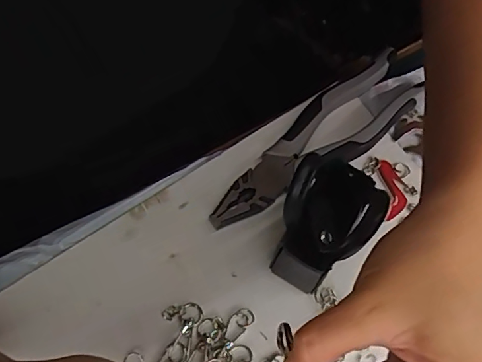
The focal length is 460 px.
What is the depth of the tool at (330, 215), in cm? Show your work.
Edges: (356, 168), (288, 282)
True size across the view ≈ 8.2 cm
Size in pixels = sqrt((356 - 288)^2 + (282 - 168)^2) = 133 px
Distance = focal length * true size / size in pixels = 460 * 8.2 / 133 = 28.4 cm
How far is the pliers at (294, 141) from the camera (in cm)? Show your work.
Edges: (216, 229), (392, 53)
True size across the view ≈ 18.5 cm
Size in pixels = sqrt((392 - 216)^2 + (229 - 53)^2) = 249 px
Distance = focal length * true size / size in pixels = 460 * 18.5 / 249 = 34.2 cm
